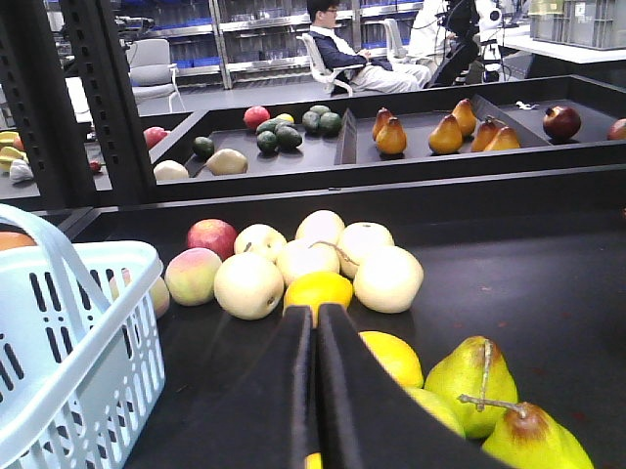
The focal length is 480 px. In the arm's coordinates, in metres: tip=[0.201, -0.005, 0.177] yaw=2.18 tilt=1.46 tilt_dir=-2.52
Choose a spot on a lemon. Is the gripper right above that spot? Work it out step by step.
Lemon: at (315, 289)
Where the gripper would land: below the picture
Offset right in the picture: about -0.002 m
Offset up in the picture: about 0.362 m
Picture right, in the arm's axes = (cos(yaw), sin(yaw)) = (cos(2.18), sin(2.18)) = (-0.572, 0.820)
Picture up, in the arm's axes = (-sin(yaw), cos(yaw)) = (-0.820, -0.572)
Move = offset right * picture right + offset up * picture up = -0.002 * (-0.572, 0.820) + 0.362 * (-0.820, -0.572) = (-0.296, -0.209) m
Target = tip + move = (0.201, -0.005) + (-0.296, -0.209) = (-0.095, -0.214) m
Distance to move = sqrt((-0.296)^2 + (-0.209)^2) = 0.362 m
Lined up (within 0.02 m)? 0.362 >= 0.02, so no
